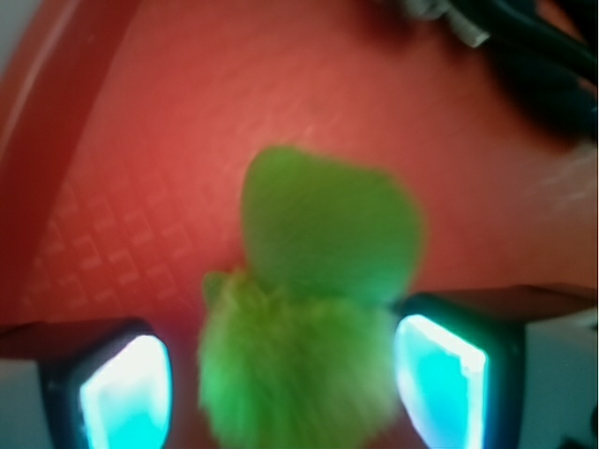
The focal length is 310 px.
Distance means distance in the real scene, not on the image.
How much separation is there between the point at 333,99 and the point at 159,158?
51 mm

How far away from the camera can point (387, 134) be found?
85 mm

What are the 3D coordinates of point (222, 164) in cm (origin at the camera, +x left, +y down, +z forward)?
(1.7, -1.8, 8.4)

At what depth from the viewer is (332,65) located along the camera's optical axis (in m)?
0.085

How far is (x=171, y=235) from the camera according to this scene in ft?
0.276

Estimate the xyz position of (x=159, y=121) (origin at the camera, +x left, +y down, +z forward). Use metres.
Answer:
(0.035, -0.030, 0.084)

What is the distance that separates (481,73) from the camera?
85 mm

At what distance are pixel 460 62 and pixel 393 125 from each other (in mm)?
29

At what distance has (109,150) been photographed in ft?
0.275

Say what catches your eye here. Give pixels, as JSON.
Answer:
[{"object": "green animal", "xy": [298, 369]}]

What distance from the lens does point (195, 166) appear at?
0.277 feet

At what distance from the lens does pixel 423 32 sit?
85mm

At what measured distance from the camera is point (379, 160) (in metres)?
0.084

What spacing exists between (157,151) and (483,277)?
0.320 feet
